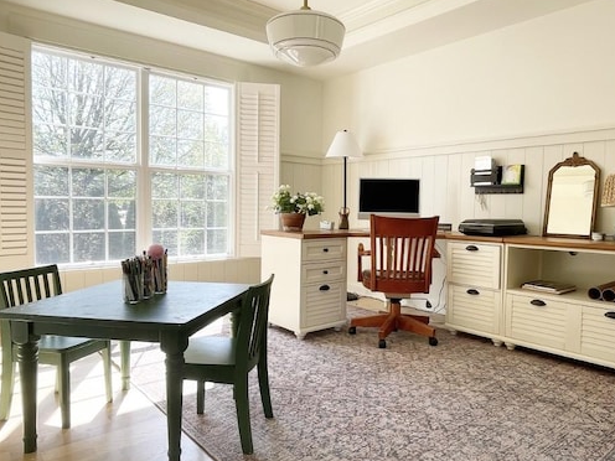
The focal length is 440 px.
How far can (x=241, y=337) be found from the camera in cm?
182

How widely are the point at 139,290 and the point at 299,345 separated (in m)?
1.55

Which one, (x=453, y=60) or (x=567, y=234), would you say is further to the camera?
(x=453, y=60)

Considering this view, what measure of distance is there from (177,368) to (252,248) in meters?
3.18

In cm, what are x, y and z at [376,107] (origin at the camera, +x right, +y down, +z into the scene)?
(75, -133, 475)

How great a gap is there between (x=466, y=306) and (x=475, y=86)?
76.5 inches

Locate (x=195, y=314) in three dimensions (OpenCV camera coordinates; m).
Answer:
(-0.43, 0.32, 1.75)

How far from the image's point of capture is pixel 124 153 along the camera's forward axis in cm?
418

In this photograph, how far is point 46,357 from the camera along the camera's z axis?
2.04m

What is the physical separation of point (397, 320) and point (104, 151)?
293cm

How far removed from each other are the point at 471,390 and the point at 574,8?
285cm

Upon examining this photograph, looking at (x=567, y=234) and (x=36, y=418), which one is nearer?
(x=36, y=418)

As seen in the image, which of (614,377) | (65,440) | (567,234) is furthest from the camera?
(567,234)

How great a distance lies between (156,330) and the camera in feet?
5.45

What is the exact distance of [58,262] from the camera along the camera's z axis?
12.8 ft

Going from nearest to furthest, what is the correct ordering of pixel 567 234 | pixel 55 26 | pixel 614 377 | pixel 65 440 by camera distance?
pixel 65 440 → pixel 614 377 → pixel 567 234 → pixel 55 26

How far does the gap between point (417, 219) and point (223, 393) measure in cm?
172

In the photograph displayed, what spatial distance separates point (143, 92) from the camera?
4202 millimetres

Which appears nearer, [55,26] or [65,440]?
[65,440]

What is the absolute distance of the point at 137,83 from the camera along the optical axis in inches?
165

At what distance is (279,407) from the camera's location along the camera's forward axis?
227 centimetres

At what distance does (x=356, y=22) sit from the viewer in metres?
4.06

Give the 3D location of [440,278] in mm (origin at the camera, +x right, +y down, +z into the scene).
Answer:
(1276, 455, 4161)
